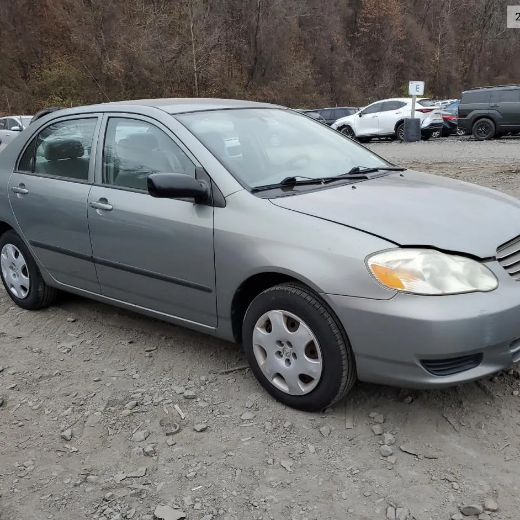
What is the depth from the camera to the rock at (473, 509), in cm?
231.2
